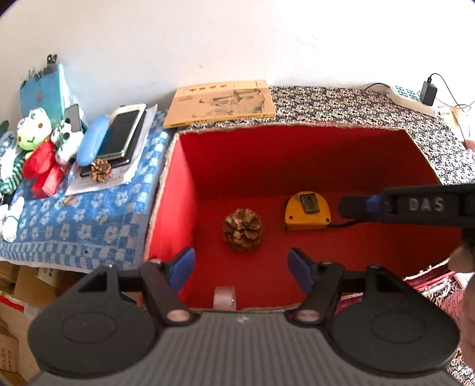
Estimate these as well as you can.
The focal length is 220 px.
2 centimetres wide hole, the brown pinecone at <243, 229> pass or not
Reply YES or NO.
NO
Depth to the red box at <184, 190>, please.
25.0 centimetres
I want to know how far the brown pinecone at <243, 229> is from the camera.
25.2 centimetres
